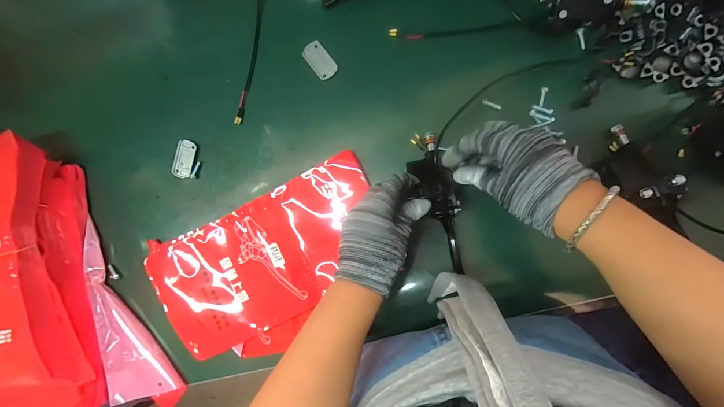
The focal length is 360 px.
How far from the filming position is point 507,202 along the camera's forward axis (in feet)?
1.058

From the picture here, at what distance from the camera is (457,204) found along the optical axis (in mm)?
423

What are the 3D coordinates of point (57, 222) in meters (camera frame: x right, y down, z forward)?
(-0.425, 0.026, 0.503)

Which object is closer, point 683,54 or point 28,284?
point 683,54

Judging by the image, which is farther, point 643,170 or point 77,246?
point 77,246

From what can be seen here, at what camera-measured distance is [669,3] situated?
1.324 feet

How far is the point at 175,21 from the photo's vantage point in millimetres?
889

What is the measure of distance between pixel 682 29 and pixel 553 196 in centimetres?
30.2

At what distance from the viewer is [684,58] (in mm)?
403

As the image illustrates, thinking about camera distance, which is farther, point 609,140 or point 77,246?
point 77,246

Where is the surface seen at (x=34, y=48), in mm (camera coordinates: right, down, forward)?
(-550, -260, 606)

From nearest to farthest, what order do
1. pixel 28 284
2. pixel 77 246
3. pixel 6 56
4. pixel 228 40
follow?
pixel 28 284 < pixel 77 246 < pixel 6 56 < pixel 228 40

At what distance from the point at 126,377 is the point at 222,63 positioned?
81.5 cm

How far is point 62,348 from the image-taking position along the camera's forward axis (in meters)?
0.472

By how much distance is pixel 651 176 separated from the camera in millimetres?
420

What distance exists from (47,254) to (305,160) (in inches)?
14.34

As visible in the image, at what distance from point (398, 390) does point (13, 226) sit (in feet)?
1.675

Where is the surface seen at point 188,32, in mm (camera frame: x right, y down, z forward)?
(-444, -436, 920)

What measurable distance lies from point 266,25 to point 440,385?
46.9 cm

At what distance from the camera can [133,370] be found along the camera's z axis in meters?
0.522

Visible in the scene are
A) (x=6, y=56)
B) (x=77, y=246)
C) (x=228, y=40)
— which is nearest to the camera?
(x=77, y=246)

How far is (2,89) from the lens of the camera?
22.93 inches

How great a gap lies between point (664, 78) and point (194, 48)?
3.211 feet
